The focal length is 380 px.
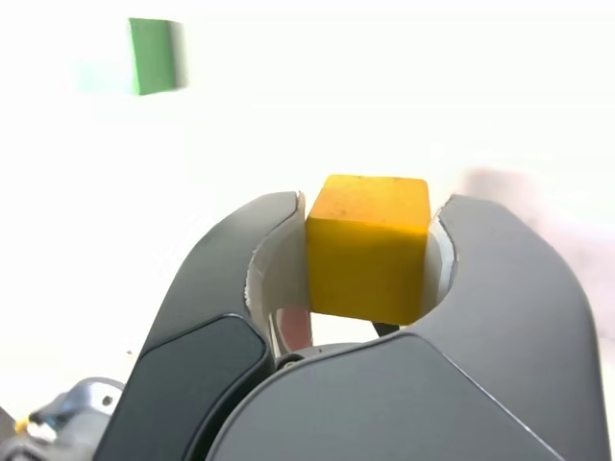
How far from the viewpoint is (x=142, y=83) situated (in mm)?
198

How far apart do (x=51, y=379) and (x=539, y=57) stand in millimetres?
515

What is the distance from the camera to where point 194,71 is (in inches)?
8.88

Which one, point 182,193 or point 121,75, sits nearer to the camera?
point 121,75

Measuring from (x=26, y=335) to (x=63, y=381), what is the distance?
0.217 ft

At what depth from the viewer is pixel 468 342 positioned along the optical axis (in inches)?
2.37

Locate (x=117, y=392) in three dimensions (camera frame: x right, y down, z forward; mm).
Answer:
(-188, 162, 374)

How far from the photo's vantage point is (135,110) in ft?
0.801

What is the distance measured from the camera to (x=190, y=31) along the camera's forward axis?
0.215 m

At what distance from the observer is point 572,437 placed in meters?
0.048

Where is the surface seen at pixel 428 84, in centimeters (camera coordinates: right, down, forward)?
(6.8, -8.0, 20.5)

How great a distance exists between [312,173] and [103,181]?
0.157 meters

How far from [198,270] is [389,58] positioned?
171mm

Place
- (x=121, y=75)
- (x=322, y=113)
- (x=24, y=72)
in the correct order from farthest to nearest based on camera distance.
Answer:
(x=24, y=72) → (x=322, y=113) → (x=121, y=75)

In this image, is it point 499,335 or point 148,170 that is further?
point 148,170

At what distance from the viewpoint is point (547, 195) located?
8.58 inches

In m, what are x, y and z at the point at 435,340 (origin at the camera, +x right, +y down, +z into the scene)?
(0.021, 0.018, 0.061)

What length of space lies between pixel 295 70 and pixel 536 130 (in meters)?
0.138

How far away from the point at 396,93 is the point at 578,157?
107 millimetres

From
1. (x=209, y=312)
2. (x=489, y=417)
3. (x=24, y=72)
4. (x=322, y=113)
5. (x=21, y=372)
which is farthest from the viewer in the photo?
(x=21, y=372)

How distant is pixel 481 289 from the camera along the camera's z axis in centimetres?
6.9

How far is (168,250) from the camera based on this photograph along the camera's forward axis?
0.957 ft
